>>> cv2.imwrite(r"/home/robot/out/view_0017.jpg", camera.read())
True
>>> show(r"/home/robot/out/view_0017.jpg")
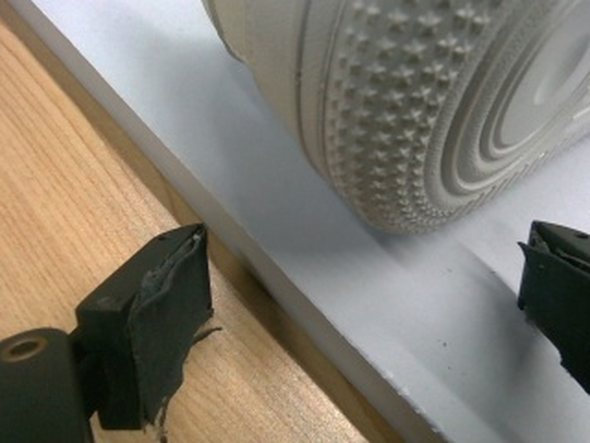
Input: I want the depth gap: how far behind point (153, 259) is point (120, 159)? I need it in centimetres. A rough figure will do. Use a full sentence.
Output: Point (120, 159) is more remote from the camera than point (153, 259) by 6 centimetres.
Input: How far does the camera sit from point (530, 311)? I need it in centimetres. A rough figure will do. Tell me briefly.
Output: The distance between the lens and point (530, 311) is 9 centimetres.
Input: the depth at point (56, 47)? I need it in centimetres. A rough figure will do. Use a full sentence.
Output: From where the picture was taken, point (56, 47) is about 15 centimetres away.
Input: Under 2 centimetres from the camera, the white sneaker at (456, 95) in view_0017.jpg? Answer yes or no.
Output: No
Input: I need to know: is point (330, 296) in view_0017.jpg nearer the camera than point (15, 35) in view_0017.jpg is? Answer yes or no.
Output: Yes
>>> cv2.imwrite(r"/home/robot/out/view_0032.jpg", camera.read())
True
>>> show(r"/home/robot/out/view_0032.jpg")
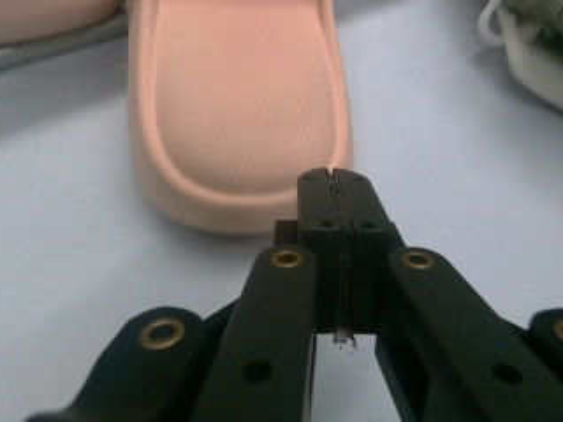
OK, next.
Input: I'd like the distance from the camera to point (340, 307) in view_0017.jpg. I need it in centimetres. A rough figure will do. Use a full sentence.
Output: The range from the camera to point (340, 307) in view_0017.jpg is 9 centimetres.
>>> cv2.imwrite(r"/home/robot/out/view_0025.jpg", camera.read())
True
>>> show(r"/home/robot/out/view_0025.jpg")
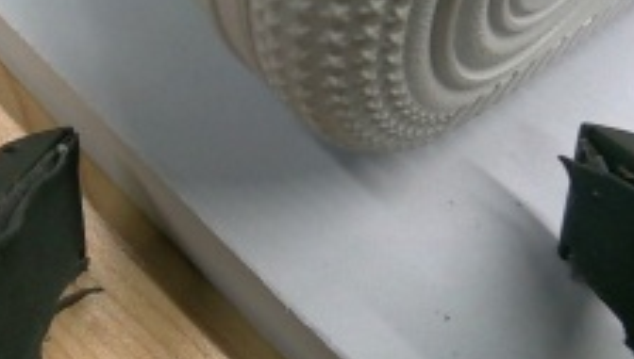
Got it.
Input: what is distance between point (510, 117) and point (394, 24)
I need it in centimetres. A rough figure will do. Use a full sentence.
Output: Measured in 3D, the distance from point (510, 117) to point (394, 24) is 7 centimetres.
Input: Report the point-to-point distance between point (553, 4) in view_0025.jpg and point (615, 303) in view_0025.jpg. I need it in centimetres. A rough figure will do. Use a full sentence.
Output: In the real scene, point (553, 4) in view_0025.jpg and point (615, 303) in view_0025.jpg are separated by 4 centimetres, point to point.
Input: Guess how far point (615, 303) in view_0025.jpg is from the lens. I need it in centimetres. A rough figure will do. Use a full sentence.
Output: From where the picture was taken, point (615, 303) in view_0025.jpg is about 9 centimetres away.
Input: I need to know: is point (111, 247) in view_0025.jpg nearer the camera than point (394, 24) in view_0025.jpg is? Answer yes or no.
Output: No
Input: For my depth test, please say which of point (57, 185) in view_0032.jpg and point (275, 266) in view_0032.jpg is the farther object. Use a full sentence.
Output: Of point (57, 185) in view_0032.jpg and point (275, 266) in view_0032.jpg, the one sitting further away is point (57, 185) in view_0032.jpg.
